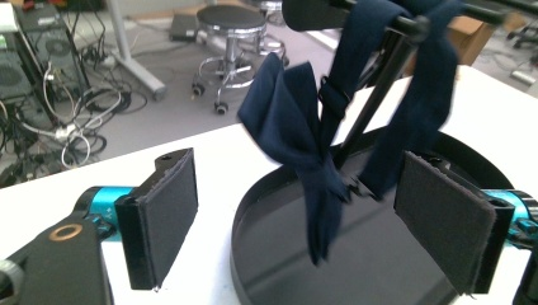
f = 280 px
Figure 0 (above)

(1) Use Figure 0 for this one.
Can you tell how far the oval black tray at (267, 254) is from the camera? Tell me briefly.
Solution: 216 mm.
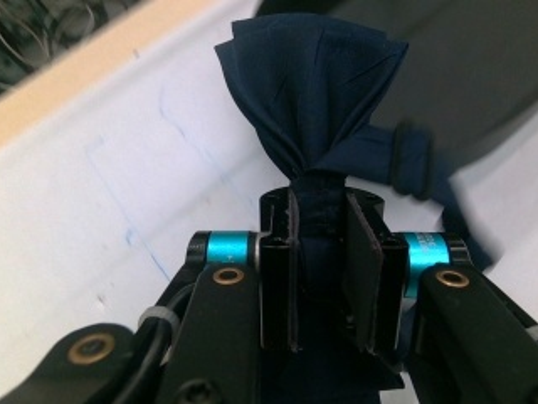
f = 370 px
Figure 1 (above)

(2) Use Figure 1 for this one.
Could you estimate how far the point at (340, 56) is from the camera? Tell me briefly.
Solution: Close to 81 mm.
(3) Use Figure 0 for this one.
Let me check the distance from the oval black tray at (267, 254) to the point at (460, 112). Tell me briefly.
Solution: Roughly 397 mm.
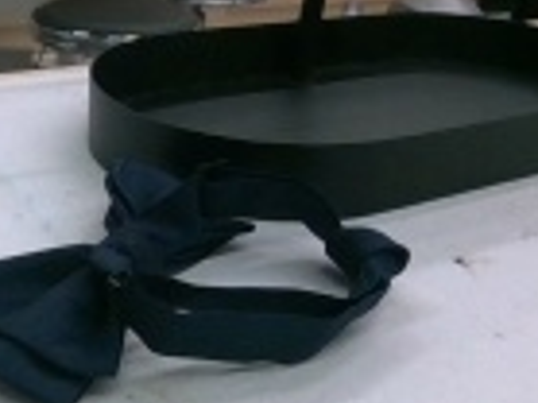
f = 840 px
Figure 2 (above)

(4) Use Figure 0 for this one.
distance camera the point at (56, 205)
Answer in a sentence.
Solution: It's roughly 241 mm from the lens.
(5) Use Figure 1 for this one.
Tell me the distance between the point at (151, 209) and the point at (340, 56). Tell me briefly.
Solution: Roughly 143 mm.
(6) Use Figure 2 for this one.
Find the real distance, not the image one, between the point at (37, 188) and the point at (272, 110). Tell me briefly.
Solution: About 146 mm, straight-line.
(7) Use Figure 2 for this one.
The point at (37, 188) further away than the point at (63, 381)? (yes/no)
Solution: yes
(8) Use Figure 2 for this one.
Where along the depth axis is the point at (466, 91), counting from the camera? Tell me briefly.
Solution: Somewhere near 474 mm.
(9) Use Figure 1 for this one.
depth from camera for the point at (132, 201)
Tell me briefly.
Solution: About 199 mm.
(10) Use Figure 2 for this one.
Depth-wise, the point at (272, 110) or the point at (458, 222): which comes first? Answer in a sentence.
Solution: Pretty sure it's the point at (458, 222).
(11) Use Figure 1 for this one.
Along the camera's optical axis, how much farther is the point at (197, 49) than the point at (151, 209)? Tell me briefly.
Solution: 45 mm farther.
